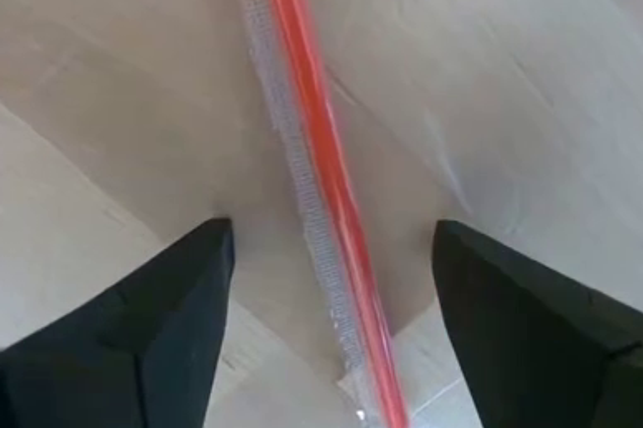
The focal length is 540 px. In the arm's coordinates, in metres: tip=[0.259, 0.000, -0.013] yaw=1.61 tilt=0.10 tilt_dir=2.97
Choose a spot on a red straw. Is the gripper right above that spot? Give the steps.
Red straw: at (315, 143)
Where the gripper would land: (336, 234)
Error right in the picture ≈ -0.005 m
Error up in the picture ≈ 0.019 m
Picture right, in the arm's axes = (cos(yaw), sin(yaw)) = (cos(1.61), sin(1.61)) = (-0.039, 0.999)
Picture up, in the arm's axes = (-sin(yaw), cos(yaw)) = (-0.999, -0.039)
Move = error right · picture right + error up · picture up = -0.005 · (-0.039, 0.999) + 0.019 · (-0.999, -0.039) = (-0.019, -0.006) m
New position = tip + move = (0.259, 0.000) + (-0.019, -0.006) = (0.240, -0.006) m
Length of the move = √((-0.019)² + (-0.006)²) = 0.01992 m
Lined up (within 0.02 m)? 0.01992 < 0.02, so yes
